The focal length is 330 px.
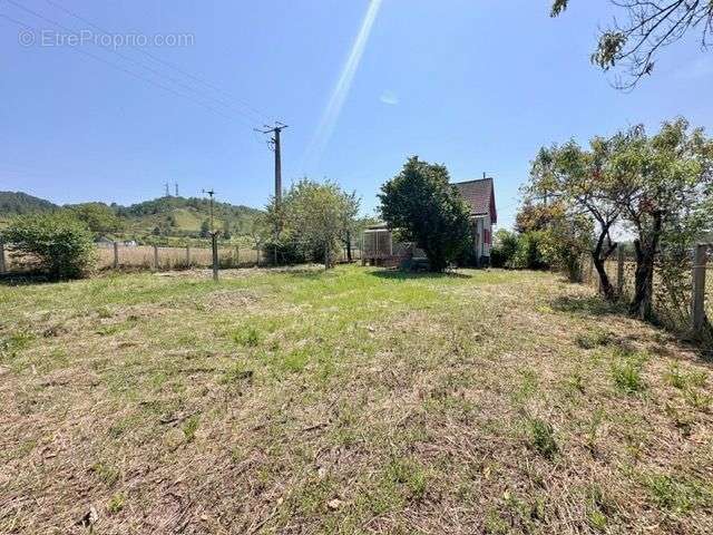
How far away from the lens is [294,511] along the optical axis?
1896 millimetres

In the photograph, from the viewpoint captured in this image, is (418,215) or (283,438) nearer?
(283,438)

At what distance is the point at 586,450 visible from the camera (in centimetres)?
234

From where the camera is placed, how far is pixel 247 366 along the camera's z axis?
3.97 m

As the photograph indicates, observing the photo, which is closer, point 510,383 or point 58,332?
point 510,383

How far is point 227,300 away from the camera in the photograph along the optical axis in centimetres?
790

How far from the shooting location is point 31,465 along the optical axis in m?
2.28

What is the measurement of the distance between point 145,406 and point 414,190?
14.0 m

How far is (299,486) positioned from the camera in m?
2.07

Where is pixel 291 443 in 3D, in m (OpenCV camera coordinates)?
(-0.49, 1.32, 2.50)

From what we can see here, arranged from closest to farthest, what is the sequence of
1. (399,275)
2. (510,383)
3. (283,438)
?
(283,438), (510,383), (399,275)

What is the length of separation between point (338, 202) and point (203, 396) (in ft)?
47.4

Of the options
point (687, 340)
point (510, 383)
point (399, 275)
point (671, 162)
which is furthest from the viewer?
point (399, 275)

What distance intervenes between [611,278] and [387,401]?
9707 millimetres

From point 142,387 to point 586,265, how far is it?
44.2ft

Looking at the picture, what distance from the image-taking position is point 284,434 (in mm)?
2619

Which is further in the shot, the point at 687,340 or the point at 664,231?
the point at 664,231

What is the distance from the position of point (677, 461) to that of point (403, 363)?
7.84 feet

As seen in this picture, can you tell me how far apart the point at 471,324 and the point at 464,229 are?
1063cm

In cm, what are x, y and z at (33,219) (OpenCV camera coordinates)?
(-1141, -172, 1179)

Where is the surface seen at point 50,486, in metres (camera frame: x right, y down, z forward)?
(-1.92, 1.38, 2.09)

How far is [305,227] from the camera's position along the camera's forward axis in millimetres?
17406

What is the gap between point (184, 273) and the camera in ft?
47.1
